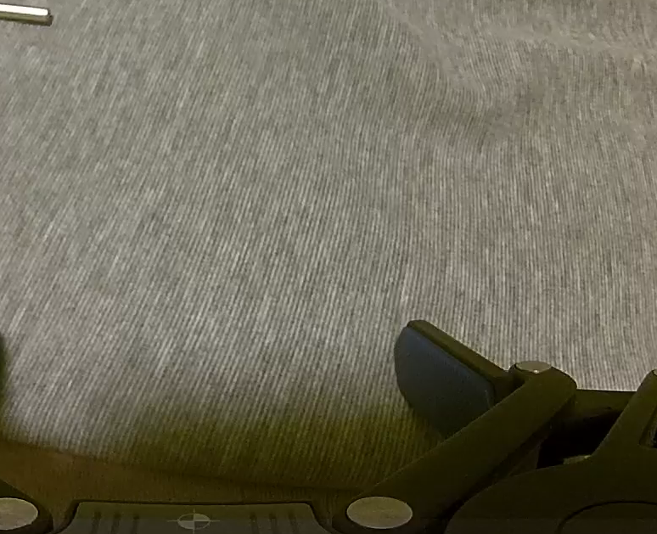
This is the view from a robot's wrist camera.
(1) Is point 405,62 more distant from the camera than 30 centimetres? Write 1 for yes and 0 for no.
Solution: 0
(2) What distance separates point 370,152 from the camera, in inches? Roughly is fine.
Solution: I'd estimate 6 inches.
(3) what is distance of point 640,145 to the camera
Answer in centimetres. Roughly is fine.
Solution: I'd estimate 18 centimetres.
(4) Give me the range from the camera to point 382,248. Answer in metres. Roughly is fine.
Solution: It's roughly 0.15 metres from the lens.
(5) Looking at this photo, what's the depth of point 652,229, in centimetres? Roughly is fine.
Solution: Somewhere near 16 centimetres.
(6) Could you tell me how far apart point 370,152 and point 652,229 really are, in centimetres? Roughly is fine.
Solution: Around 8 centimetres.
